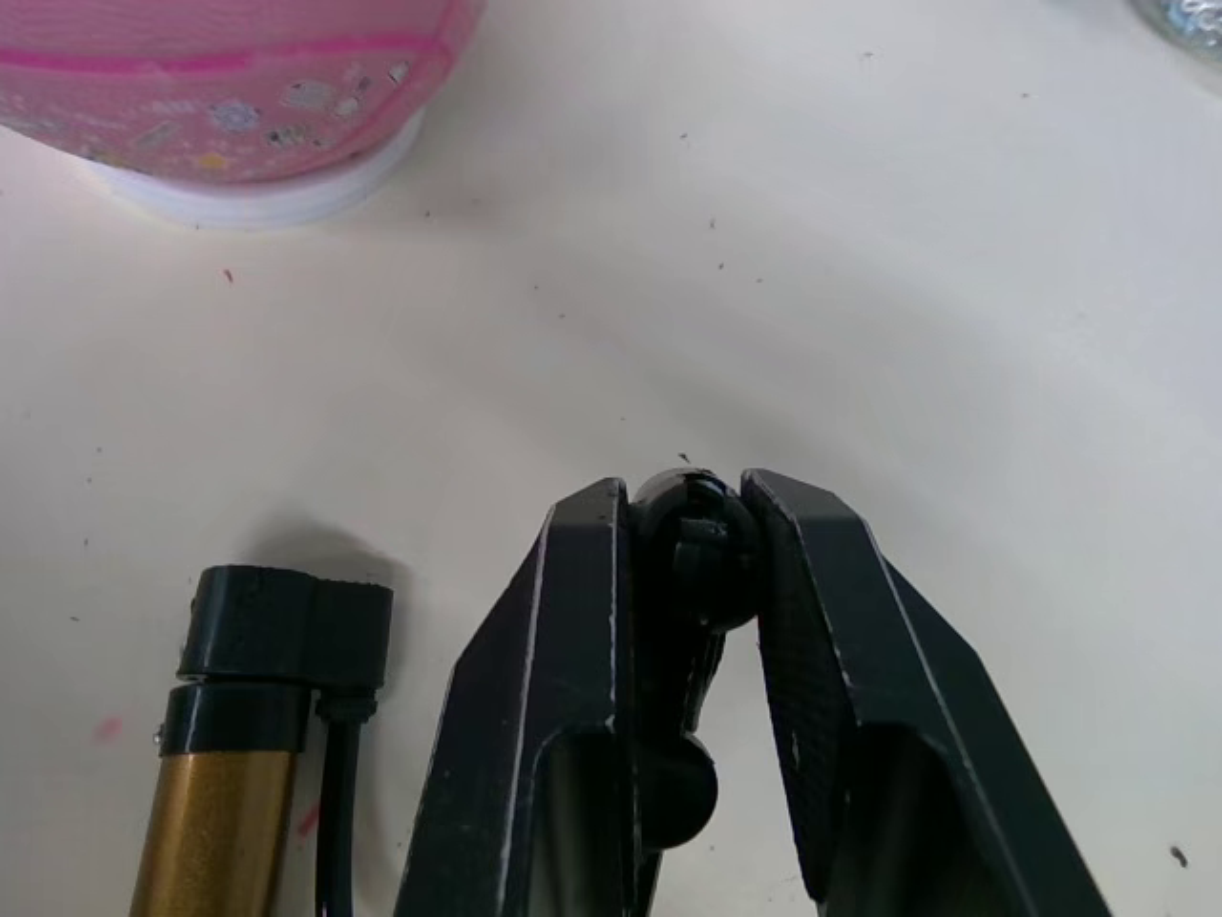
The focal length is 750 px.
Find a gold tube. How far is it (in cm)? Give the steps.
Location: (214, 839)
Opposite edges: (149, 823), (280, 845)
Apparent span = √((280 − 149)² + (845 − 823)²) = 133 px
True span ≈ 2.7 cm
Distance from the camera = focal length × true span / apparent span = 750 × 2.7 / 133 = 15.2 cm
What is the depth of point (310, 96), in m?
0.171
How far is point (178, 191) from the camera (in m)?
0.221
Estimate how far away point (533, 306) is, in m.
0.236
